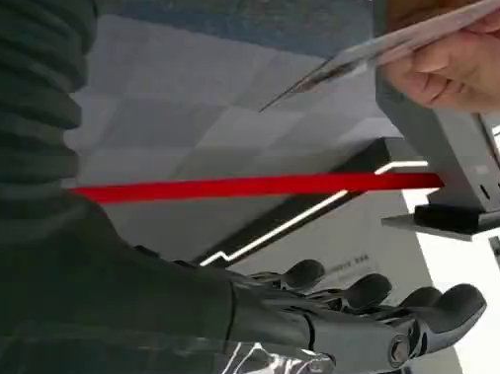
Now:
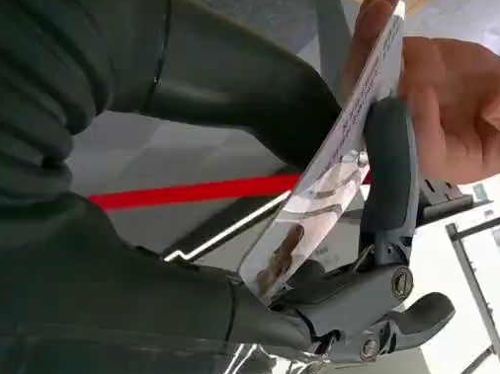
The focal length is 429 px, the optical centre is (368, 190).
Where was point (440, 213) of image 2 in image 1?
[496, 221]
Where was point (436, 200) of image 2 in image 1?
[491, 208]
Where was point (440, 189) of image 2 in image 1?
[495, 197]
